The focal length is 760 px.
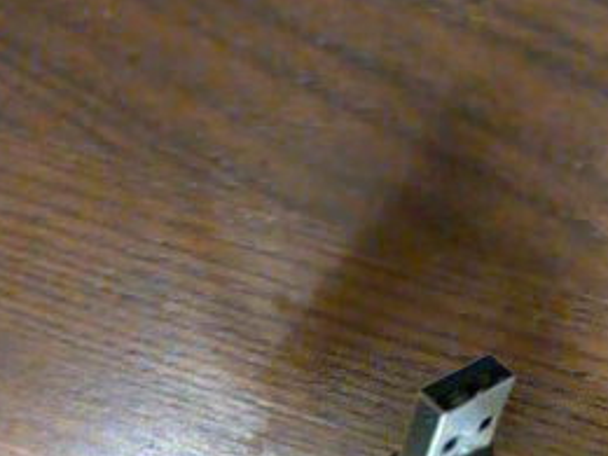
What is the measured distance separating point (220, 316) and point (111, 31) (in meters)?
0.042

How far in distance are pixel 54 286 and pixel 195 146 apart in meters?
0.032

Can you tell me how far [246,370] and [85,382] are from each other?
2.7 centimetres

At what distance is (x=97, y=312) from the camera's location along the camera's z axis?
0.119m

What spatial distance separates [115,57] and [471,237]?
0.177 feet

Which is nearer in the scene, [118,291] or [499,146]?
[499,146]

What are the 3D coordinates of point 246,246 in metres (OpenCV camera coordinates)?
(-0.008, 0.003, 0.109)

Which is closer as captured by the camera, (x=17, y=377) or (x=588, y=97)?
(x=588, y=97)

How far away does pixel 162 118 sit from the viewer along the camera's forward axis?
10.9 centimetres

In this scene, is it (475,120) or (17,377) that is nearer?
(475,120)

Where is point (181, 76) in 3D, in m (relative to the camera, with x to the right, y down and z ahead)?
(-0.016, -0.020, 0.107)

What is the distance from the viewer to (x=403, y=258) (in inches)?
3.98

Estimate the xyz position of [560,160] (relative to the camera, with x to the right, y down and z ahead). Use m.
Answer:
(0.032, -0.009, 0.092)

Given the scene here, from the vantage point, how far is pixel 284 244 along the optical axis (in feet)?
0.351

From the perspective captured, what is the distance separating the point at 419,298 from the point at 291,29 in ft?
0.128

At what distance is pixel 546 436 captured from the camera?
0.326 feet

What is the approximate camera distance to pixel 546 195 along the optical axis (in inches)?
3.69

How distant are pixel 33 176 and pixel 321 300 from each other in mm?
46

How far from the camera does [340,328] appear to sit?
10.6 centimetres

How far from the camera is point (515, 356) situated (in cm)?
9.9

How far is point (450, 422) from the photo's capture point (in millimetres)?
85
